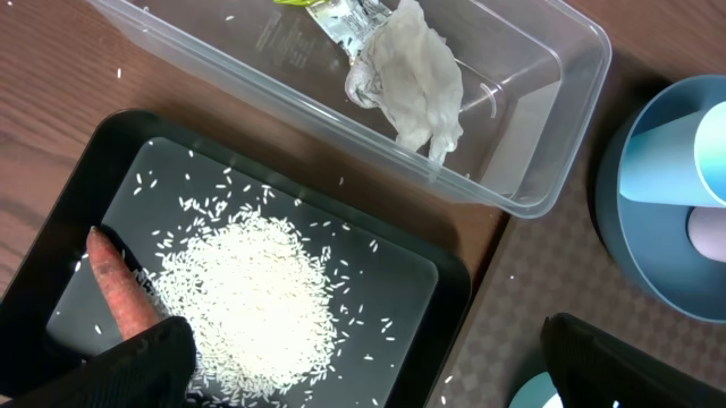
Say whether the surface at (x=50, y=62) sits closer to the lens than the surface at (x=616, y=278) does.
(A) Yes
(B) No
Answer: A
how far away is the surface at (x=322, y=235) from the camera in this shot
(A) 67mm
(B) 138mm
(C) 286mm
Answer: C
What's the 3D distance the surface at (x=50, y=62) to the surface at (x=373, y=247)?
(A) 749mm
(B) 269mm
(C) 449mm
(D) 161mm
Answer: B
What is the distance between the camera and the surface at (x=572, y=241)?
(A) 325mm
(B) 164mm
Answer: A
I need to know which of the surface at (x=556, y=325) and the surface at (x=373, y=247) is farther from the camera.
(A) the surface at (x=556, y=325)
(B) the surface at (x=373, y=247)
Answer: B
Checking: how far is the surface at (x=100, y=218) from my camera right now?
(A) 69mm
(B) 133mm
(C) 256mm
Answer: C
